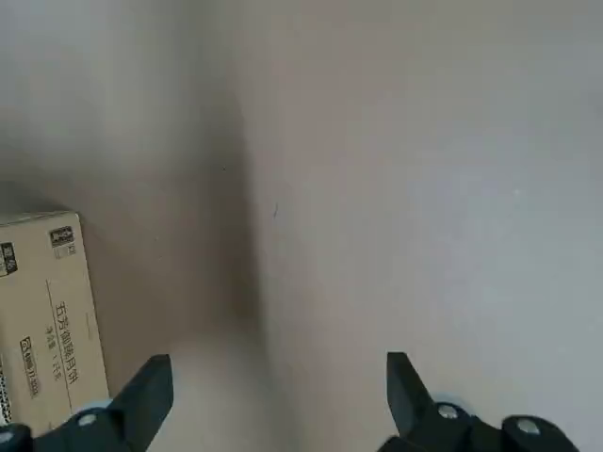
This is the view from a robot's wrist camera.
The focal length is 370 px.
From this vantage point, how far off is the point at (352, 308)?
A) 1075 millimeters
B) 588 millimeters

B

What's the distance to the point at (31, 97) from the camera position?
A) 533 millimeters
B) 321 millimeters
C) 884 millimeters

A

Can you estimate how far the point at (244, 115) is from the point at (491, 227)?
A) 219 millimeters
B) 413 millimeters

B

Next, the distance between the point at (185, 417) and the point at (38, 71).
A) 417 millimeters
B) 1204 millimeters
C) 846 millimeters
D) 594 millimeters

D

